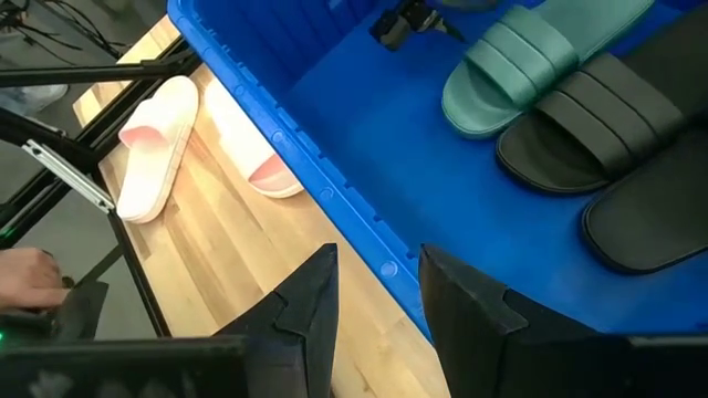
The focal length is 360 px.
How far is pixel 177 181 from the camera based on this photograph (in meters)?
0.567

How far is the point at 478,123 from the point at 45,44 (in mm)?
1809

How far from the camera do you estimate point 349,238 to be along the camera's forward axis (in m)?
0.222

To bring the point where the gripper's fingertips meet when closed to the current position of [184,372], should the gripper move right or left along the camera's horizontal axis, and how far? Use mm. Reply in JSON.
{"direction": "left", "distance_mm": 28}

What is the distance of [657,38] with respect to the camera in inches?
14.04

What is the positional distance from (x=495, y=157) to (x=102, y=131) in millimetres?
669

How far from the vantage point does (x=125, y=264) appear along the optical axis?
0.547 meters

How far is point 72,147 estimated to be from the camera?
0.600 m

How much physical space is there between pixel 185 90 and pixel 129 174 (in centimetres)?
16.1

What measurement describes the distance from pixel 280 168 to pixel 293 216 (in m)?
0.064

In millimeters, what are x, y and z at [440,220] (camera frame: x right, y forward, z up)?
(97, 405, -26)

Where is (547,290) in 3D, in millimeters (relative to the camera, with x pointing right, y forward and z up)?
(187, 348, -90)

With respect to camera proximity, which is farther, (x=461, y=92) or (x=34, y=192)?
(x=34, y=192)

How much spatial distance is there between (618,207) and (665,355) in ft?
1.178

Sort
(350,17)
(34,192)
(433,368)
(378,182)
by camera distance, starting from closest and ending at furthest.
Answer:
(433,368), (378,182), (350,17), (34,192)

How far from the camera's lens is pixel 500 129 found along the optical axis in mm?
390

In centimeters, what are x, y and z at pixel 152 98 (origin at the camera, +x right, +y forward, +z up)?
(-32.9, 58.6, 16.0)

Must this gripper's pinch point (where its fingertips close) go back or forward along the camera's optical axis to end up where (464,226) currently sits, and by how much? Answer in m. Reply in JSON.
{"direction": "forward", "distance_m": 0.285}

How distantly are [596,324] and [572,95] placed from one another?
21.3cm

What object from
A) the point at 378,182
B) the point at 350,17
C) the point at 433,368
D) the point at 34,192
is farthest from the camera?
the point at 34,192

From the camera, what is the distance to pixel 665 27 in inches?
14.15

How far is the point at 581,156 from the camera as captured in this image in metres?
0.345

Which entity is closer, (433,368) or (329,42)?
(433,368)

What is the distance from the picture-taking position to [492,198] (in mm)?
393

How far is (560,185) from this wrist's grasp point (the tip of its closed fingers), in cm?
30.6

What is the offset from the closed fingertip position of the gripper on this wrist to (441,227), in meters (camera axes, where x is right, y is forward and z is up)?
(0.087, 0.293, -0.015)
